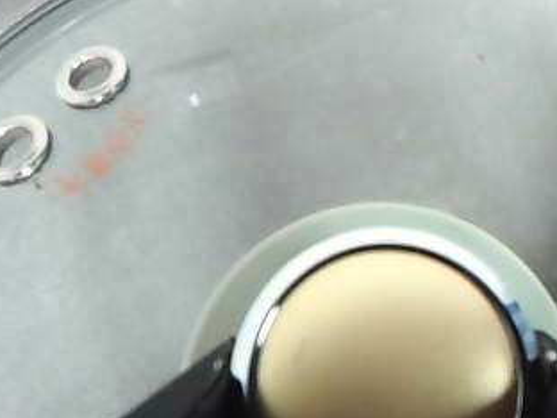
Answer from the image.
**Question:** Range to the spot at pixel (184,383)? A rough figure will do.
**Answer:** 11 centimetres

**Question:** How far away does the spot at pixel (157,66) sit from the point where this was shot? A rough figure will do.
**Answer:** 41 centimetres

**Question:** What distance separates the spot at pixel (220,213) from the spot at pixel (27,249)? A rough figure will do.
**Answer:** 10 centimetres

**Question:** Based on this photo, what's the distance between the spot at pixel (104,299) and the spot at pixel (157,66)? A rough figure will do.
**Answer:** 12 centimetres

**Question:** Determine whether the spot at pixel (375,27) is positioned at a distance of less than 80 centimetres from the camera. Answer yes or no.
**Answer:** yes

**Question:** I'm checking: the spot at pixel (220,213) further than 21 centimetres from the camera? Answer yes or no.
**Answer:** yes

